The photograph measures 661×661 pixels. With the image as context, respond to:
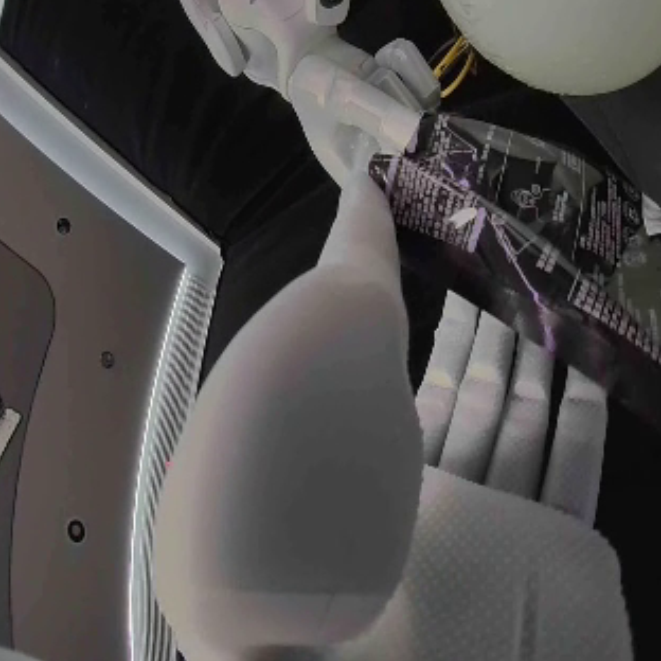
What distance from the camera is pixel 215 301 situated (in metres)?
1.60

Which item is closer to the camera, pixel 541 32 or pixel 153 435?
pixel 541 32

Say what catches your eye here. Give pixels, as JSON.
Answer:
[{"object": "packet", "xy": [539, 253]}]

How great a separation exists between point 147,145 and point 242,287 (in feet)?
2.64

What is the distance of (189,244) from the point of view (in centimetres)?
154.7

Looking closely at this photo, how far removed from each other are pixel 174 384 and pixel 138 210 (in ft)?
2.47

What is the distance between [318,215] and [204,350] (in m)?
0.86

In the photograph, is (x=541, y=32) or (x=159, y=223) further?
(x=159, y=223)

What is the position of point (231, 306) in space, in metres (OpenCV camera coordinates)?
(-0.500, -0.097, 1.420)

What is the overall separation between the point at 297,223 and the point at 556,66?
119.8cm

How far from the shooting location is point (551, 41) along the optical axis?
7.4 centimetres

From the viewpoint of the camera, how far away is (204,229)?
1651mm

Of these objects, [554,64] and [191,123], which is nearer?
[554,64]

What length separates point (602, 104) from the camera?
18.0 cm

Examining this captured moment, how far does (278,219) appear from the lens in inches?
53.83

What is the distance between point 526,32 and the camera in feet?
0.26

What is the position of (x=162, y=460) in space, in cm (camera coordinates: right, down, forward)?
(-80.9, 48.6, 120.5)

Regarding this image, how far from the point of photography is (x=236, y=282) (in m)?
1.47
